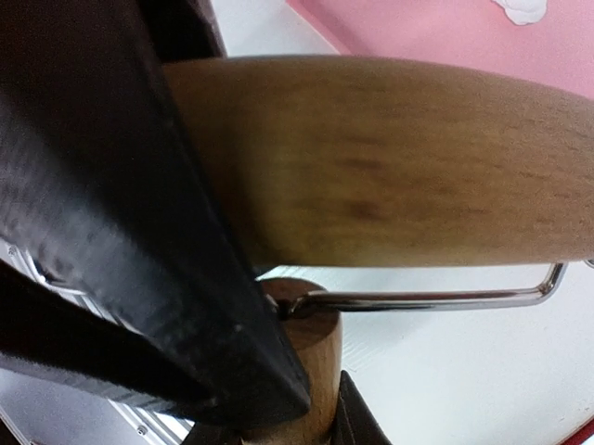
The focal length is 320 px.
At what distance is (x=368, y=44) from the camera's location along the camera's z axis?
0.183 m

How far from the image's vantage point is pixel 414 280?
0.203 m

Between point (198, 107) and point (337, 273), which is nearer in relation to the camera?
point (198, 107)

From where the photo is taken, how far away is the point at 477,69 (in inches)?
6.70

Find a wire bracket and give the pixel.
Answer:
(427, 298)

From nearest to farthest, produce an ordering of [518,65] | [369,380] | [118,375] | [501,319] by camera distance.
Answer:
[118,375], [518,65], [501,319], [369,380]

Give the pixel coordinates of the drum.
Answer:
(390, 162)

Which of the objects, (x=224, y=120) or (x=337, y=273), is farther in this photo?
(x=337, y=273)

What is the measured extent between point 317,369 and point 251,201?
0.041 metres

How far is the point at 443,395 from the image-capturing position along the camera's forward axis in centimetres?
21.1

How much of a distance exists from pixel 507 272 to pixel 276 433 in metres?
0.199

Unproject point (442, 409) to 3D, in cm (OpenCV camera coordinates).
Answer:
(12.5, 15.4, 21.3)

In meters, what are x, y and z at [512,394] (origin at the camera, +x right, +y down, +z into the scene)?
(0.189, 0.145, 0.199)

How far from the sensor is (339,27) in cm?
18.5

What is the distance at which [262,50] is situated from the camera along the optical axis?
198 mm

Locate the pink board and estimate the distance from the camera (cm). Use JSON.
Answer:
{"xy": [436, 32], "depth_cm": 17.2}

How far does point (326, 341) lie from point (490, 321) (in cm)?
19.6

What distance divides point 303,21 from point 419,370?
0.266 m

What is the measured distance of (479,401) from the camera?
20.6 cm

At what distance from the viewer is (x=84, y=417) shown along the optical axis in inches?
11.52
